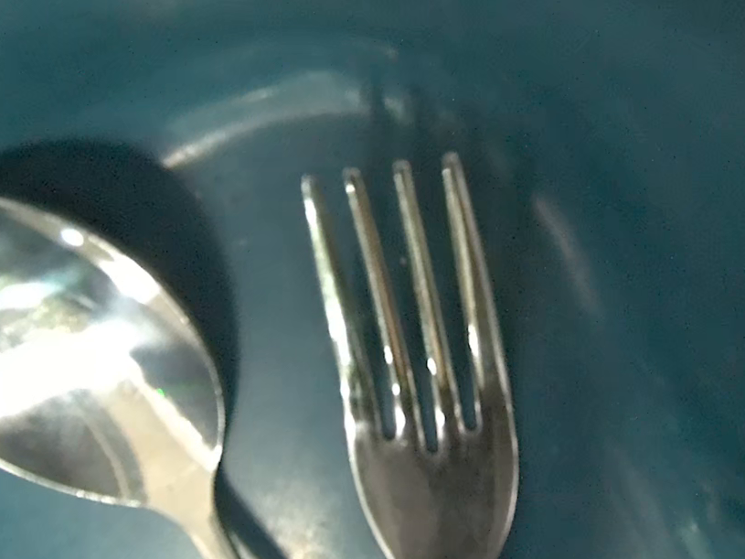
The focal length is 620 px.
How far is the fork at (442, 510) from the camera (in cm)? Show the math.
Actual span ≈ 2.0 cm
Opposite edges: (369, 523), (516, 497)
Apparent span = √((516 - 369)² + (523 - 497)²) = 149 px
Depth = focal length · actual span / apparent span = 620 · 2.0 / 149 = 8.3 cm
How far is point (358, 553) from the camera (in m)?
0.09
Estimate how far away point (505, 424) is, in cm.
8.0
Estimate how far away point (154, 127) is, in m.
0.07
